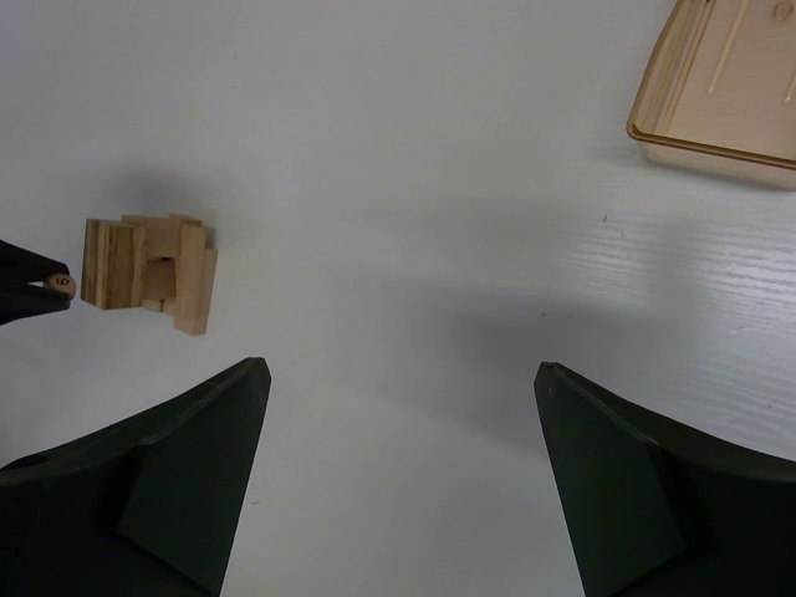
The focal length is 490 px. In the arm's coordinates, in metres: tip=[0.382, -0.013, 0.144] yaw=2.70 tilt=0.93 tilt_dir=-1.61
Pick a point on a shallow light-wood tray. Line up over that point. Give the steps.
Shallow light-wood tray: at (721, 88)
Spot straight below the gripper: (527, 334)
Offset right in the picture ≈ 0.098 m
Offset up in the picture ≈ 0.125 m
Picture right, in the arm's axes = (cos(yaw), sin(yaw)) = (cos(2.70), sin(2.70)) = (-0.904, 0.427)
Picture up, in the arm's axes = (-sin(yaw), cos(yaw)) = (-0.427, -0.904)
Move = offset right × picture right + offset up × picture up = 0.098 × (-0.904, 0.427) + 0.125 × (-0.427, -0.904) = (-0.142, -0.071) m
New position = tip + move = (0.382, -0.013) + (-0.142, -0.071) = (0.240, -0.084) m
Distance to move = √((-0.142)² + (-0.071)²) = 0.159 m
Lined up to begin with (within 0.02 m)? 0.159 ≥ 0.02, so no
